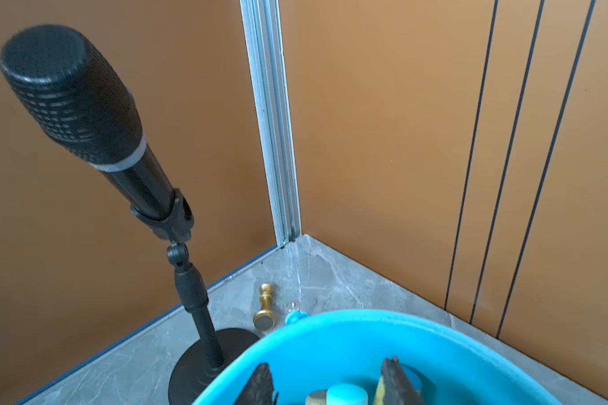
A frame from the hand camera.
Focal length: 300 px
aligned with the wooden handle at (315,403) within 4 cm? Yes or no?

No

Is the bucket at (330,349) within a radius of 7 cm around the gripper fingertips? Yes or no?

No

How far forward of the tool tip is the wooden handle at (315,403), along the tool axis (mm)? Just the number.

59

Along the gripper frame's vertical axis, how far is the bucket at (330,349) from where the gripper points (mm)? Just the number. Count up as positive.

-83

